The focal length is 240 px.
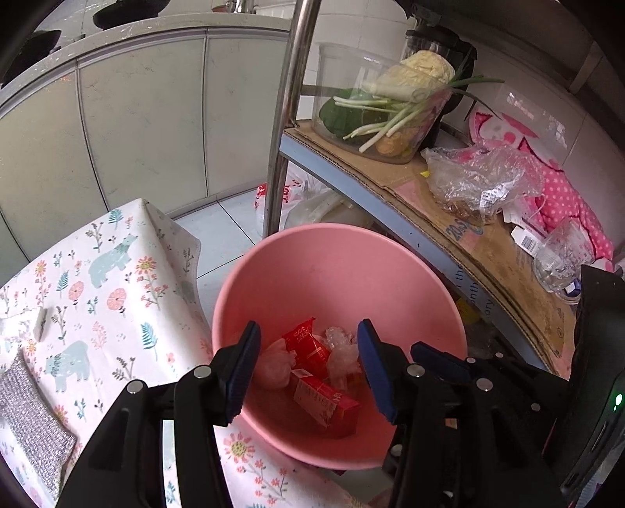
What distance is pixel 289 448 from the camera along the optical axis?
115 millimetres

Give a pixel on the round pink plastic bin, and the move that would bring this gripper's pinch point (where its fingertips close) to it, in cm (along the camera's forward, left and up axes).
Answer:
(336, 274), offset (16.5, -3.1, 2.5)

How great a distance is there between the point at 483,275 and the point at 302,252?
209 millimetres

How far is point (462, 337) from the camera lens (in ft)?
0.63

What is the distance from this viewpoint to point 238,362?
0.09 metres

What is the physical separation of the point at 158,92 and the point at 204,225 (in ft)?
1.83

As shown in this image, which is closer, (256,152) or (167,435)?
(167,435)

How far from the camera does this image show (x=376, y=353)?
9.3cm

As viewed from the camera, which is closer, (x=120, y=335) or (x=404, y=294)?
(x=120, y=335)

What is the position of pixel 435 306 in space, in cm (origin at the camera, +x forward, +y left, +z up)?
(23.2, -13.3, -4.4)

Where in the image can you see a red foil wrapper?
[307, 344]

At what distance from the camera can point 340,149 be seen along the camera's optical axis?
32.6 cm

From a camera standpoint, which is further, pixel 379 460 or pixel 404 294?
pixel 404 294

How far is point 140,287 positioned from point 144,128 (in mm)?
664

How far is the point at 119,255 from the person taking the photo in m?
0.18

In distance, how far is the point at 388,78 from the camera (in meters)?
0.23

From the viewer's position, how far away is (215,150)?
0.77 meters

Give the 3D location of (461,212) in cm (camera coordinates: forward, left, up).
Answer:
(25.8, -19.1, 6.7)

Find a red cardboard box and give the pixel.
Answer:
[326,403]

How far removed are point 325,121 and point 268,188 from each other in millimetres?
199
